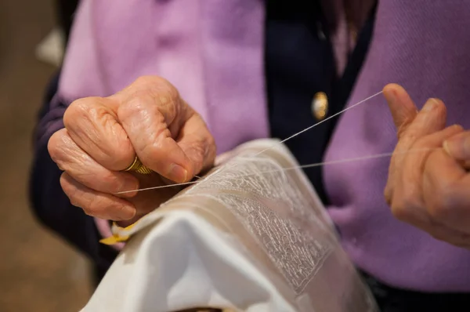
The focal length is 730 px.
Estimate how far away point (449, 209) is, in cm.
36.3
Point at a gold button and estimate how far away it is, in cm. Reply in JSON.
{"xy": [319, 106], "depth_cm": 52.9}
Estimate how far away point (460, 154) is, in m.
0.362
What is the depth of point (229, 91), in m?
0.520
